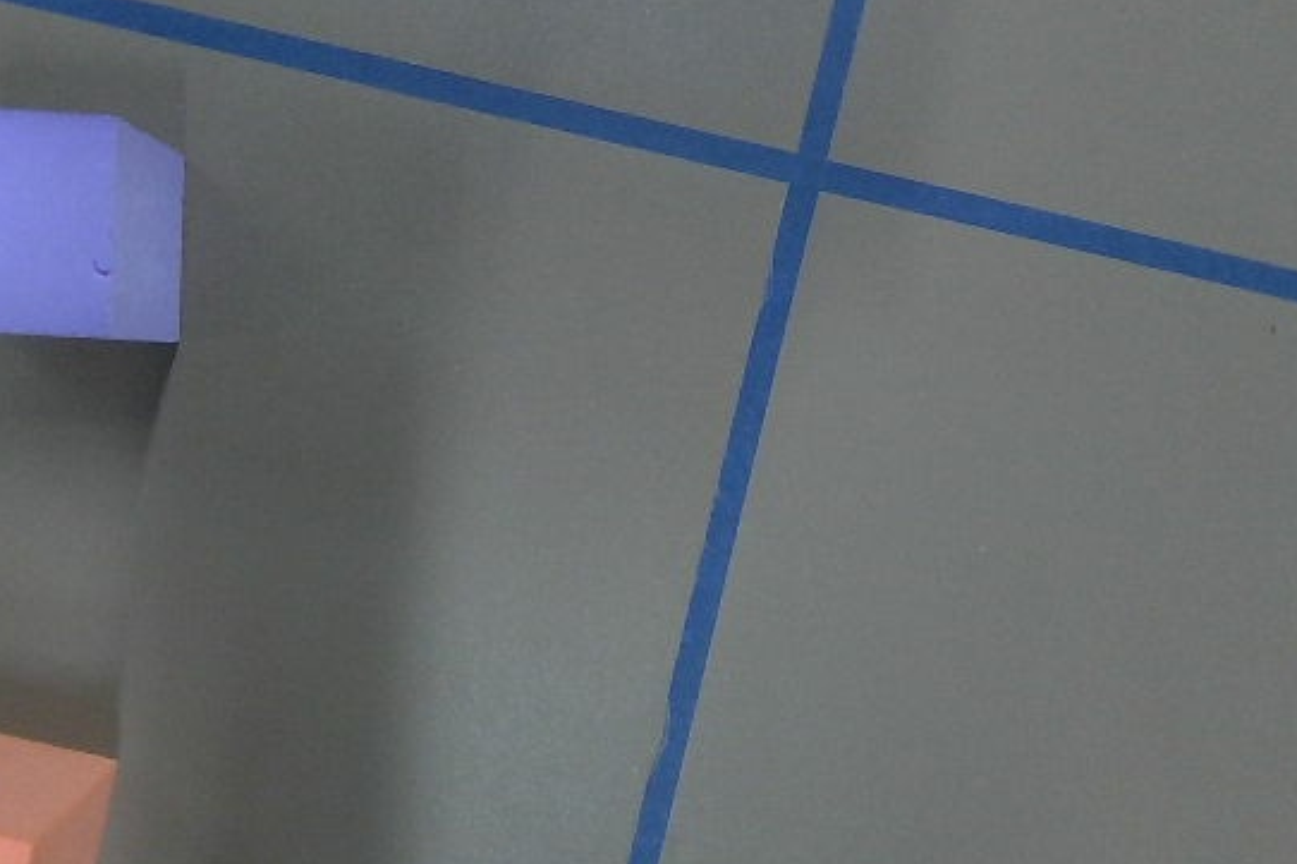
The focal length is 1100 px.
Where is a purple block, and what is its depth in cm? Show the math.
Position in the image: (37, 221)
Endpoints: (29, 334), (41, 112)
Span in the image = sqrt((41 - 29)^2 + (334 - 112)^2) = 222 px
Physical span ≈ 6.0 cm
Distance = focal length * physical span / span in the image = 1100 * 6.0 / 222 = 29.7 cm
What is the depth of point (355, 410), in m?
0.363
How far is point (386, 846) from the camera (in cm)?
37.0
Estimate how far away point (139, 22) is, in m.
0.356
